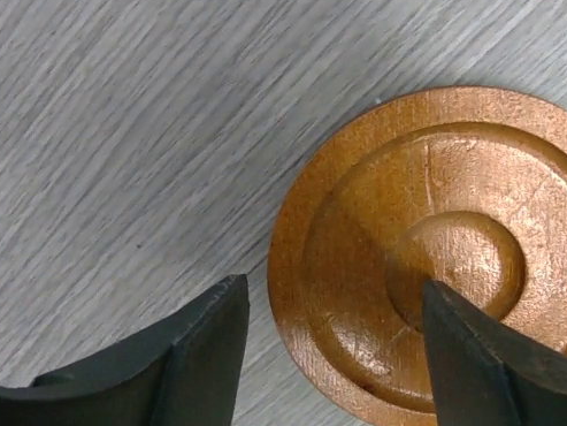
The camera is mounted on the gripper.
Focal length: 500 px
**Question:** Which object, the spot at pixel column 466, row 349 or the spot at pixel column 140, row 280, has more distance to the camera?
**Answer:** Comparing how far the spot at pixel column 466, row 349 and the spot at pixel column 140, row 280 are from the camera, the farther is the spot at pixel column 140, row 280.

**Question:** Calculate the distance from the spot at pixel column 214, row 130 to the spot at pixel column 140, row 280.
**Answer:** The Euclidean distance from the spot at pixel column 214, row 130 to the spot at pixel column 140, row 280 measures 2 inches.

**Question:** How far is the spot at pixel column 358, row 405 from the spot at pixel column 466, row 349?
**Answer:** A straight line from the spot at pixel column 358, row 405 to the spot at pixel column 466, row 349 would be 3 inches long.

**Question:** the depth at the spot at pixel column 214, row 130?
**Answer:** The camera is separated from the spot at pixel column 214, row 130 by 6 inches.

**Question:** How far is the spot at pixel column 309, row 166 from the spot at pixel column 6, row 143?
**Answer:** The Euclidean distance from the spot at pixel column 309, row 166 to the spot at pixel column 6, row 143 measures 4 inches.

